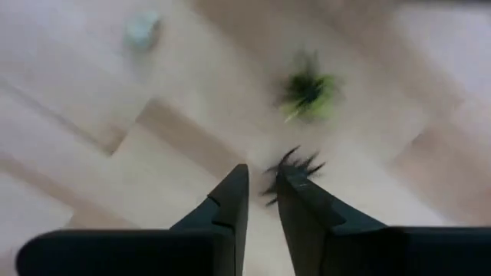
(1) Along the approach vector, what's the offset from the TCP to the black spider in inches? Reply in plain English.
Solution: Around 1.2 in forward.
(2) Does the end effector need a leftward or rightward shift to align with the black spider? Reply in plain English.
Solution: For the black spider, it's right.
